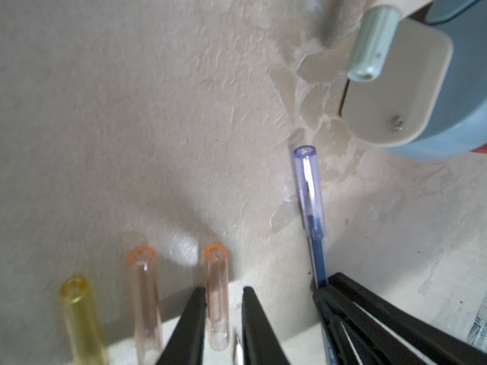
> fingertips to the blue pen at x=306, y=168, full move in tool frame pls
Right: 3.9 centimeters; up: 4.5 centimeters; forward: 3.1 centimeters.
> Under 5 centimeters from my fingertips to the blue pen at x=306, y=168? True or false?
False.
